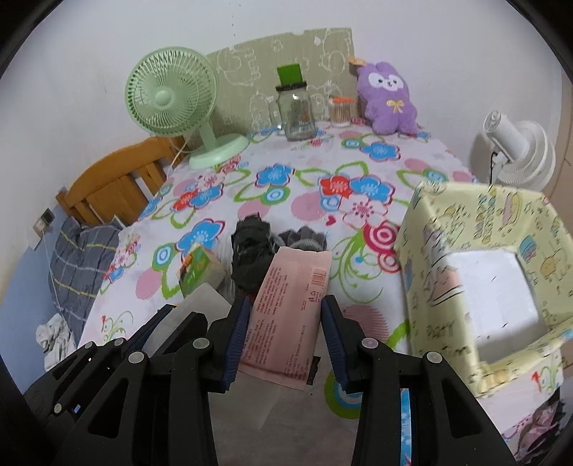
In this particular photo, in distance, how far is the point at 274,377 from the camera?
3.58 inches

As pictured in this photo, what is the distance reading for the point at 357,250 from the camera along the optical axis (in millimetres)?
244

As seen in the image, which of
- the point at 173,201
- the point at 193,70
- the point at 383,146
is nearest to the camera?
the point at 193,70

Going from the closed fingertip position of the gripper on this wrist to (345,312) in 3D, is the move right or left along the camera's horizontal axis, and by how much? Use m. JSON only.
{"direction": "right", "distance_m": 0.057}

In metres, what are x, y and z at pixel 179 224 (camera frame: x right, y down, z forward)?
(-0.186, -0.038, 0.360)

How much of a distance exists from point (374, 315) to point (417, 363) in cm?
13.2

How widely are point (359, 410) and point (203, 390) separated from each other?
0.147 metres

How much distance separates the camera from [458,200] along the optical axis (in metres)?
0.146

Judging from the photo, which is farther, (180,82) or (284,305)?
(180,82)

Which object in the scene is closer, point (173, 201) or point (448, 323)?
point (448, 323)

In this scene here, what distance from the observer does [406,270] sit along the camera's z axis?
185 millimetres

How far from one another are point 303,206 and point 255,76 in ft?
1.462

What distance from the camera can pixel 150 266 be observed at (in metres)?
0.305

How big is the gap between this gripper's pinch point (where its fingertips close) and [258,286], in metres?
0.079

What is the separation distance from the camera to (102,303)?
27.6cm

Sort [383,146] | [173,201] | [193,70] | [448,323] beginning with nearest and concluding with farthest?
[448,323] → [193,70] → [383,146] → [173,201]

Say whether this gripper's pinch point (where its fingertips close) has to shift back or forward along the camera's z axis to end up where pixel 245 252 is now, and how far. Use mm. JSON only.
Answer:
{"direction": "forward", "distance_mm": 98}

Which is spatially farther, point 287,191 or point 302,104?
point 302,104

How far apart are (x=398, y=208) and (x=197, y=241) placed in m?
0.295

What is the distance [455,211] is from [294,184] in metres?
0.255

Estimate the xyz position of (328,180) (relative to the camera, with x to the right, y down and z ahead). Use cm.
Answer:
(7.1, -10.6, 34.5)

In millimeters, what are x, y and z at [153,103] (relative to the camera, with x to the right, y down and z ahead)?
(-265, -288, 318)

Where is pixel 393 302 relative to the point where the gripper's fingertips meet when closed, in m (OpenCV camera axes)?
(0.106, 0.019, 0.064)

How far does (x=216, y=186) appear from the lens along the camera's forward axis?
416mm

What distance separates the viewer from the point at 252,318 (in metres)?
0.109

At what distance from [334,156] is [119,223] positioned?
0.956m

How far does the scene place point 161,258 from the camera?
312 millimetres
